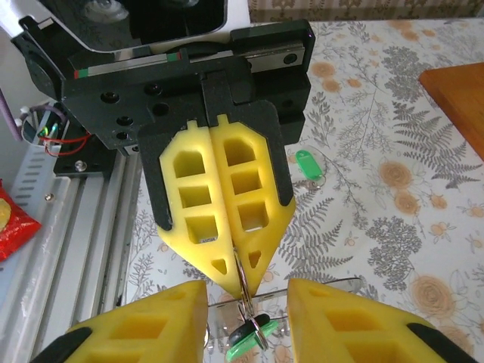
If paint floods the photo upward from the bottom, does the thin straight metal strip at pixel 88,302 stay clear of it longer than the green key at pixel 310,166?
=> No.
Which direction, right or left, would the thin straight metal strip need to go to end up on the other side of the green key at pixel 310,166 as seen by the camera?
=> Right.
Suppose a coordinate system puts the thin straight metal strip at a higher x than the green key at pixel 310,166. Toward which image side, left or right, does x increase?
=> Left.
